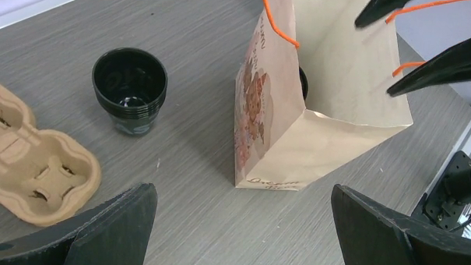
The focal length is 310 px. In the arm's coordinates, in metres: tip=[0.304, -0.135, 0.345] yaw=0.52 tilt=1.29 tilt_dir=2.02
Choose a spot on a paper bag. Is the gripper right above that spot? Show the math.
Paper bag: at (291, 142)
Where the gripper would land: (184, 252)
Offset right in the picture: about 0.087 m
Offset up in the picture: about 0.095 m
Picture right, in the arm's axes = (cos(yaw), sin(yaw)) = (cos(0.52), sin(0.52)) = (0.868, 0.497)
Picture up, in the arm's axes = (-sin(yaw), cos(yaw)) = (-0.497, 0.868)
Move = offset right * picture right + offset up * picture up = 0.087 * (0.868, 0.497) + 0.095 * (-0.497, 0.868) = (0.028, 0.126) m
Target = tip + move = (0.304, -0.135) + (0.028, 0.126) = (0.332, -0.009) m
Distance to move = sqrt(0.028^2 + 0.126^2) = 0.129 m
Lined up (within 0.02 m)? 0.129 >= 0.02, so no
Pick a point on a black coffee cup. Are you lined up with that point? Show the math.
Black coffee cup: at (130, 78)
Where the gripper would land: (184, 252)
Offset right in the picture: about -0.102 m
Offset up in the picture: about 0.225 m
Picture right, in the arm's axes = (cos(yaw), sin(yaw)) = (cos(0.52), sin(0.52)) = (0.868, 0.497)
Picture up, in the arm's axes = (-sin(yaw), cos(yaw)) = (-0.497, 0.868)
Move = offset right * picture right + offset up * picture up = -0.102 * (0.868, 0.497) + 0.225 * (-0.497, 0.868) = (-0.200, 0.145) m
Target = tip + move = (0.304, -0.135) + (-0.200, 0.145) = (0.104, 0.010) m
Distance to move = sqrt((-0.200)^2 + 0.145^2) = 0.247 m
Lined up (within 0.02 m)? 0.247 >= 0.02, so no
